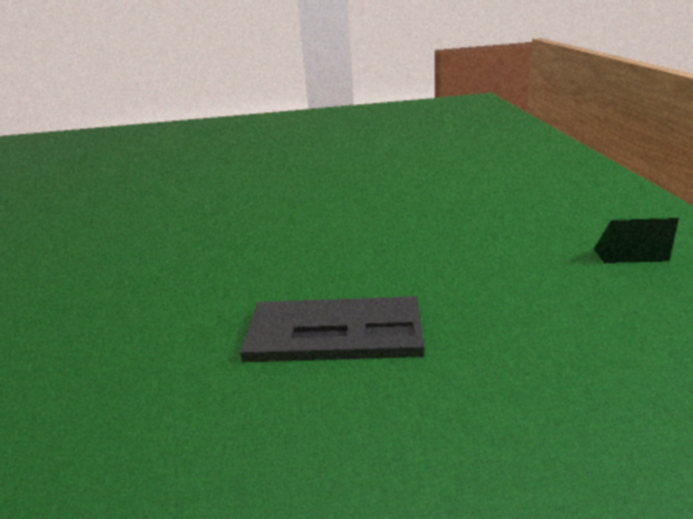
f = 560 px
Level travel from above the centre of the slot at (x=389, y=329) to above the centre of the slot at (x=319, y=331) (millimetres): 55 millimeters
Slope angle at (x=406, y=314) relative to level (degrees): 0 degrees
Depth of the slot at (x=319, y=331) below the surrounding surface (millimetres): 5 millimeters
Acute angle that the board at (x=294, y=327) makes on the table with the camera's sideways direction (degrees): 2 degrees
